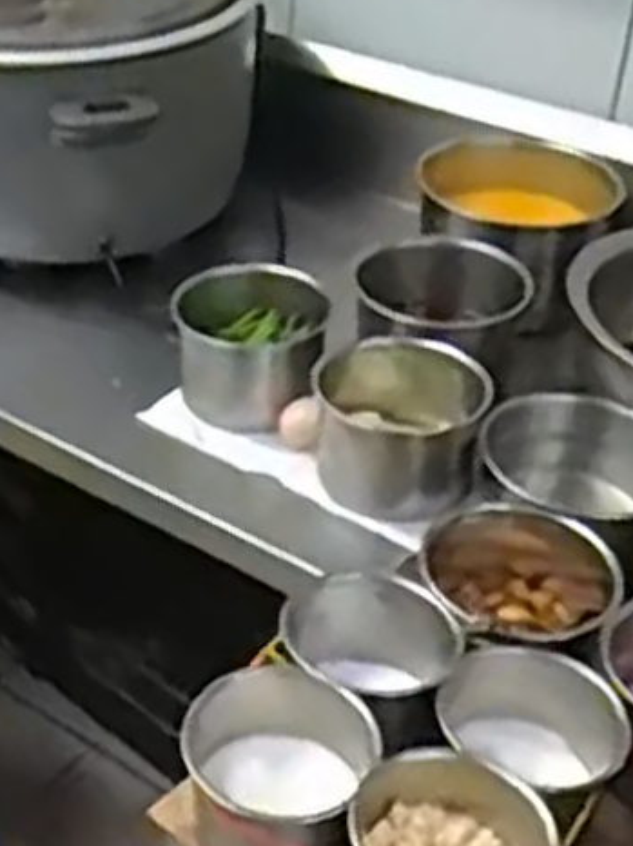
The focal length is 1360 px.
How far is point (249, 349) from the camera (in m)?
1.149
